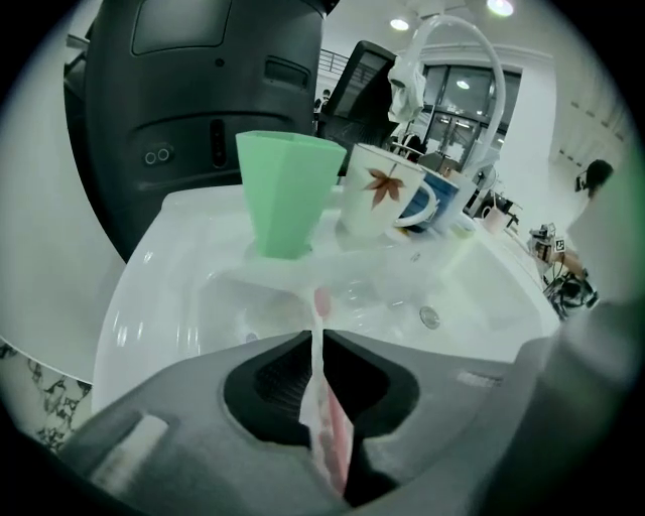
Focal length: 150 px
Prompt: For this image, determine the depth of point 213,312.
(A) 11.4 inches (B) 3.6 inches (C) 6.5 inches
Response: (B) 3.6 inches

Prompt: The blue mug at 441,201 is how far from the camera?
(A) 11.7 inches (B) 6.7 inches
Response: (B) 6.7 inches

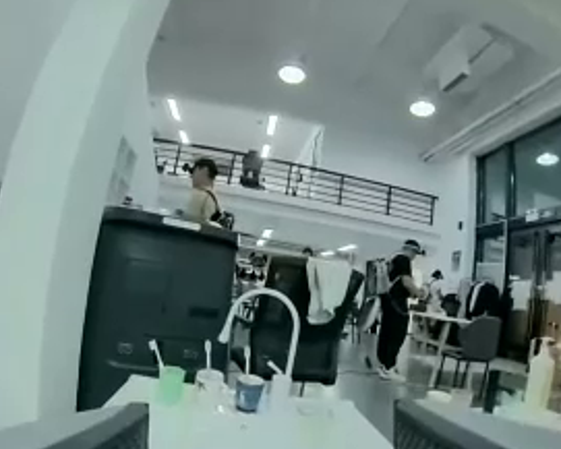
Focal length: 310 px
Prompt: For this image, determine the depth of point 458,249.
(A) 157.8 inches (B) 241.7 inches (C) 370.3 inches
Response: (B) 241.7 inches

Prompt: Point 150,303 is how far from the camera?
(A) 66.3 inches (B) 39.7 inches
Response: (B) 39.7 inches

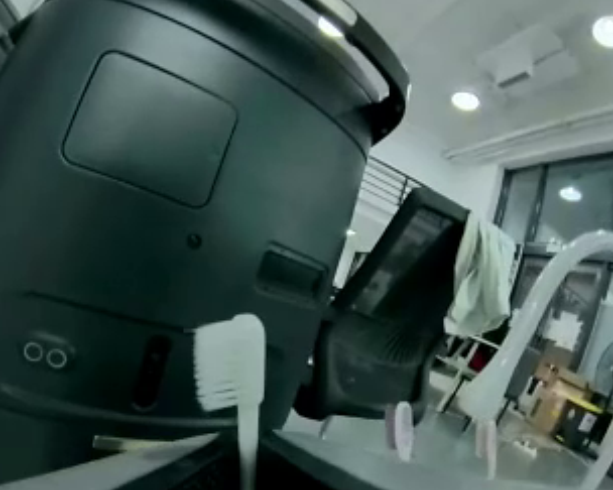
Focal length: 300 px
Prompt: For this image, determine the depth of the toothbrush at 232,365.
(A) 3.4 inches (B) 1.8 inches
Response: (A) 3.4 inches

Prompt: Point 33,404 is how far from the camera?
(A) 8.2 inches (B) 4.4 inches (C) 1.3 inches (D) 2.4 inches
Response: (A) 8.2 inches

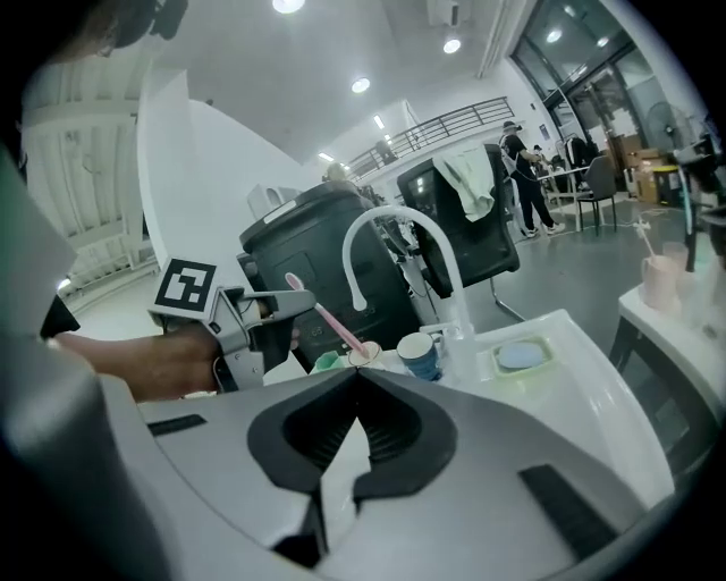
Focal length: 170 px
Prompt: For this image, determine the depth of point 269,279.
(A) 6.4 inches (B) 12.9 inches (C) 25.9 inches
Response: (C) 25.9 inches

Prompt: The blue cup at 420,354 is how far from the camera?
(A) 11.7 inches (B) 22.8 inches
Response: (A) 11.7 inches

